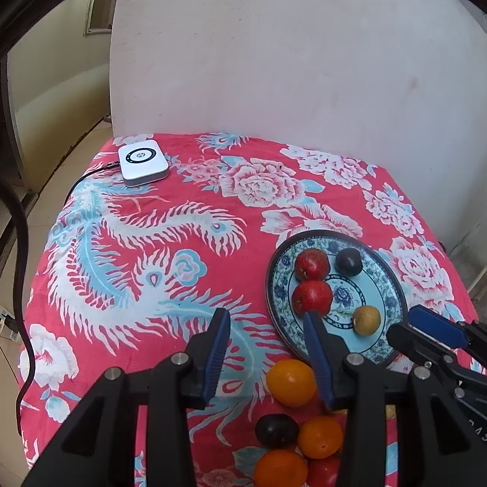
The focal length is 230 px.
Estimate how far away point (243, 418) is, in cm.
12.7
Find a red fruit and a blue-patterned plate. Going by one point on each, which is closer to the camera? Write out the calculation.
Red fruit: at (312, 264), depth ≈ 18.0 cm
Blue-patterned plate: at (377, 288), depth ≈ 21.8 cm
Depths: 18.0 < 21.8
Answer: red fruit
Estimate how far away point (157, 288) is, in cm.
16.9
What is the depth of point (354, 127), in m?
0.36
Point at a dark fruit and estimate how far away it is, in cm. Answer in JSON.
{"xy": [275, 430], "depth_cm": 10.9}
